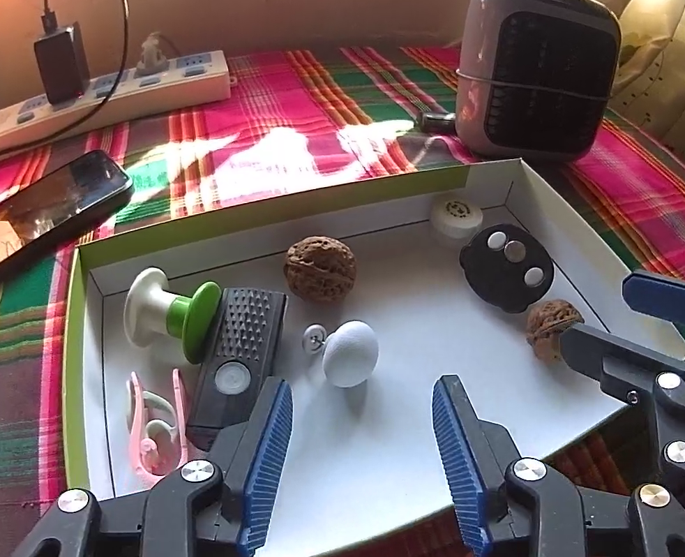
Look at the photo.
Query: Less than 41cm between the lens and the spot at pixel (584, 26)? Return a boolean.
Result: True
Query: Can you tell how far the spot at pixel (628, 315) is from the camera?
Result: Depth: 17.6cm.
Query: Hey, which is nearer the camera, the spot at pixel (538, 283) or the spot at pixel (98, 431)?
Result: The spot at pixel (98, 431) is closer to the camera.
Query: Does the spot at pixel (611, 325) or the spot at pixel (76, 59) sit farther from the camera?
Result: My answer is the spot at pixel (76, 59).
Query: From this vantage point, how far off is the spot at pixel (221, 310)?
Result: 16.5cm from the camera.
